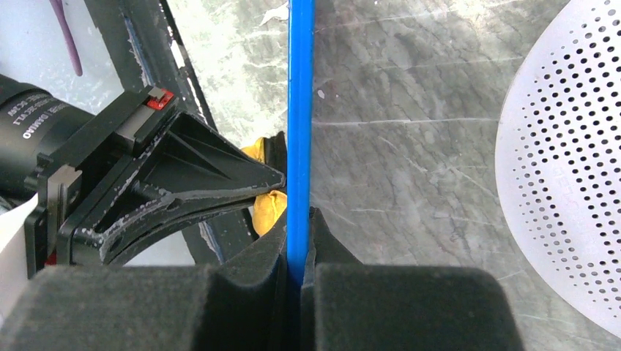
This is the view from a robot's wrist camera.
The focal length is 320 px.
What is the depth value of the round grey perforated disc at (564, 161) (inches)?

5.8 inches

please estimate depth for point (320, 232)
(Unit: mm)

107 millimetres

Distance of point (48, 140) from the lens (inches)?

5.5 inches

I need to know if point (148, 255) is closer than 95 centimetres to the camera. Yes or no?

yes

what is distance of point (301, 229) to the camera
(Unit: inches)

3.3 inches

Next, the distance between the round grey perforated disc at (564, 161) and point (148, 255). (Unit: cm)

50.3 centimetres

